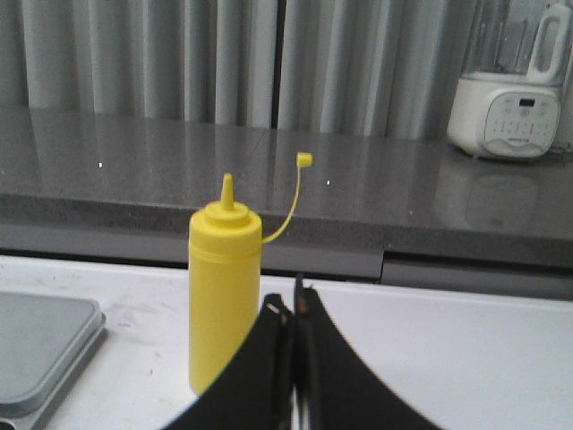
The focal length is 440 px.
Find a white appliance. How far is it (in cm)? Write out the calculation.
Pixel: (506, 107)
Edge pixels: (462, 67), (563, 87)
Size in pixels = √((563 − 462)² + (87 − 67)²) = 103 px
Physical size ≈ 21.9 cm
Depth = focal length × physical size / size in pixels = 440 × 21.9 / 103 = 93.6 cm
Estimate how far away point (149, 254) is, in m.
0.63
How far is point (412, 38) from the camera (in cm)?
112.7
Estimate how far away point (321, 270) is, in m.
0.63
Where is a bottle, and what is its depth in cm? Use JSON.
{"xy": [226, 230], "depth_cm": 35.6}
